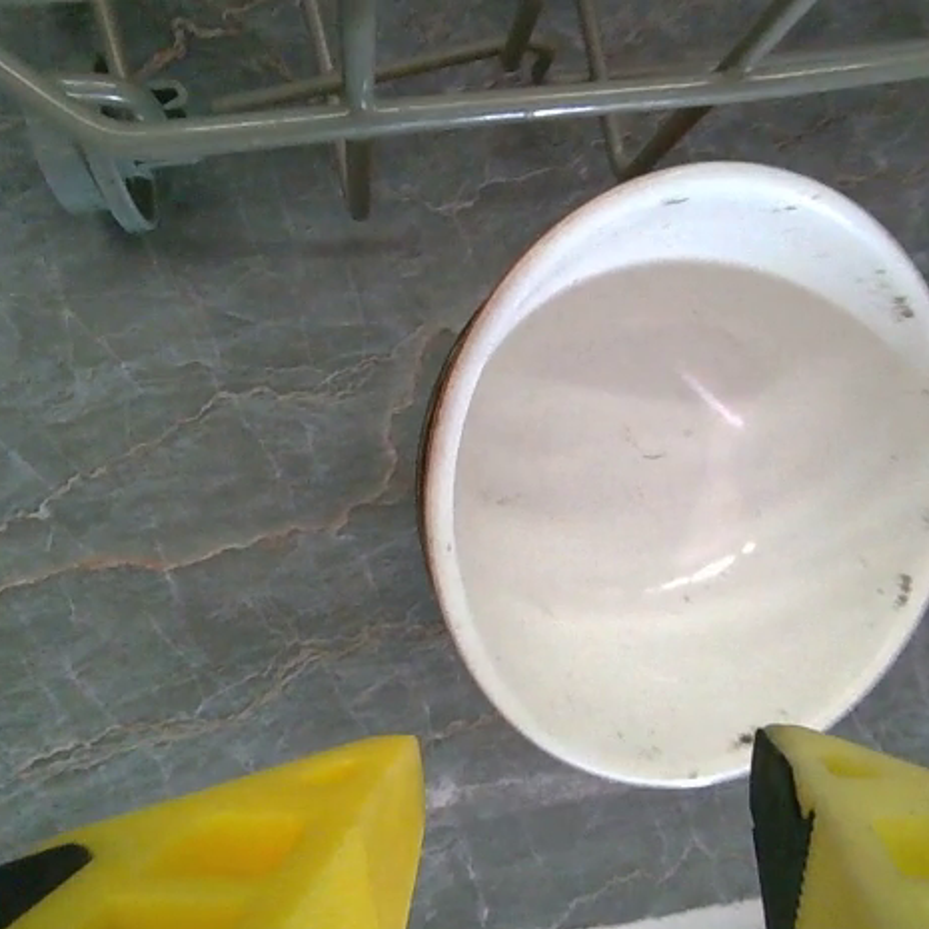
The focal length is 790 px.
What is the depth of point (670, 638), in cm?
17.3
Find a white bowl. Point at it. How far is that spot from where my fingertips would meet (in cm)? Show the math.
Where the fingertips would meet: at (585, 772), depth ≈ 9.4 cm
White bowl: at (696, 470), depth ≈ 18.8 cm
Ahead = object depth − fingertip depth = 18.8 − 9.4 = 9.4 cm
Right of the fingertips ≈ 2.8 cm
Down from the fingertips ≈ -3.7 cm
Total distance = √(ahead² + right² + down²) = √(9.4² + 2.8² + (-3.7)²) = 10.5 cm
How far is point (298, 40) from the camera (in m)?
0.20
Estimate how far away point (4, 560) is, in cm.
18.3
